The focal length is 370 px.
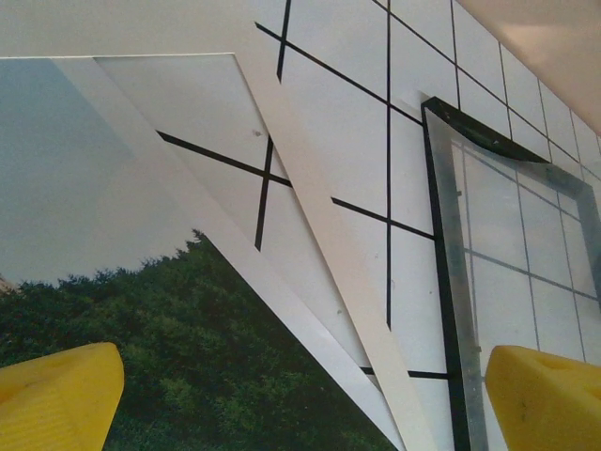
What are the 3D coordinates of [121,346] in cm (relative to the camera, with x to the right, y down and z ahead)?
(-7.1, 4.8, 14.8)

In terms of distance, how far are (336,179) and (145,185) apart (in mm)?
120

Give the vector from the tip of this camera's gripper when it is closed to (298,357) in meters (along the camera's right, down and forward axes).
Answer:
(-0.002, 0.033, 0.099)

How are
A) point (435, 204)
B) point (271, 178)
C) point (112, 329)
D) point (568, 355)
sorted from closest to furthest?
point (112, 329) → point (271, 178) → point (435, 204) → point (568, 355)

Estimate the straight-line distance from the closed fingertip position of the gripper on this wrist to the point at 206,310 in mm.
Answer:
89

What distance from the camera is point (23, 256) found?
0.137 meters

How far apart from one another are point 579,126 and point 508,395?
651mm

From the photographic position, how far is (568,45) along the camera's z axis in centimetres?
46.8

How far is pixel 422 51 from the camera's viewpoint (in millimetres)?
346

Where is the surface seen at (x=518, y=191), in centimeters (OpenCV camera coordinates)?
(23.5, -3.9, 39.3)

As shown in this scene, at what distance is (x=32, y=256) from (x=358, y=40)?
26.4 cm

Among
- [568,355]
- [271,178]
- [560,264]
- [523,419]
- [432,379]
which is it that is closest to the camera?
[523,419]

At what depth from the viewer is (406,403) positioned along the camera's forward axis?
0.226 m

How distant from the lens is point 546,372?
0.245ft

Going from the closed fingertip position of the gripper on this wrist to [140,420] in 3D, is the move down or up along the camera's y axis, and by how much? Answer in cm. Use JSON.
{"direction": "down", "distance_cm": 4.2}

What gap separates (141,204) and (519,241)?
0.355 m

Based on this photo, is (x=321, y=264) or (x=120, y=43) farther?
(x=321, y=264)

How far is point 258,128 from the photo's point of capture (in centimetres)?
21.5

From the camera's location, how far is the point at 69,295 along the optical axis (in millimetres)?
142

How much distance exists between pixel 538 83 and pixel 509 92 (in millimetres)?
109

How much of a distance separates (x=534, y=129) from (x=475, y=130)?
0.555ft

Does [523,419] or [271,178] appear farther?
[271,178]

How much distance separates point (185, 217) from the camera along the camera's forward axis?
0.176 meters

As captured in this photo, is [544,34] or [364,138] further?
[544,34]

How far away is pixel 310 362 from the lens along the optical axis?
196 millimetres

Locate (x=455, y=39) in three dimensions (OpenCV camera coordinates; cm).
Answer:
(16.7, -20.0, 39.2)

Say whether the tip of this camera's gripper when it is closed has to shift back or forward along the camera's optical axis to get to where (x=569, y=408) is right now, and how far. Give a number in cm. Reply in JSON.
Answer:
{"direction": "back", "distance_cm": 2.6}
